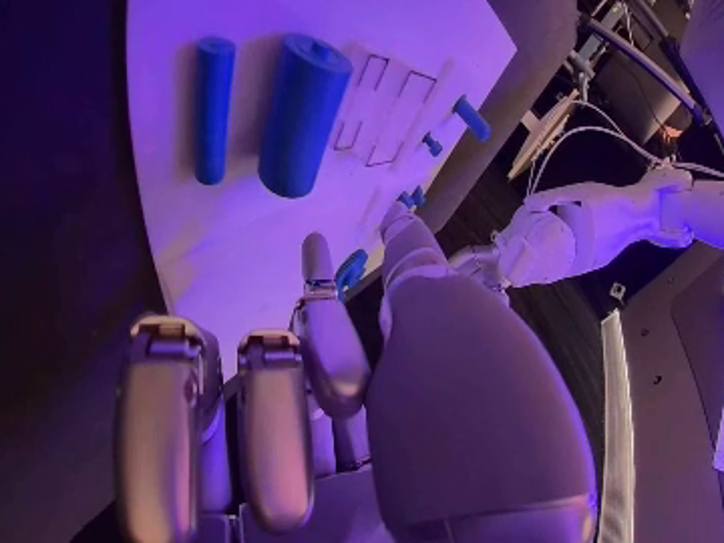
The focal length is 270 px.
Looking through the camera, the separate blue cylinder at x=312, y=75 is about 9.4 centimeters away.
